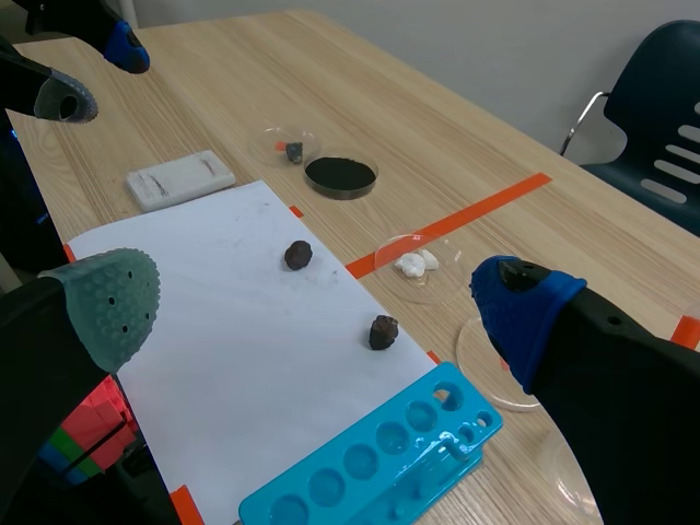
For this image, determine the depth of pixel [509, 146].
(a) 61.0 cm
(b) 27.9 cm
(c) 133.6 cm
a
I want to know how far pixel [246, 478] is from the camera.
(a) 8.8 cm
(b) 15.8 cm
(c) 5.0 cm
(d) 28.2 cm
d
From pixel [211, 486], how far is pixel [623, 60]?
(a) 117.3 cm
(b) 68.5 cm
a
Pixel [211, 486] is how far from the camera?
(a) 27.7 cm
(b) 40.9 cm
a
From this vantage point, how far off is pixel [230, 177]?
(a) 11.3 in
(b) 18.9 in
b
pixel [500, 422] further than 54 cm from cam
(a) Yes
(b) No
b
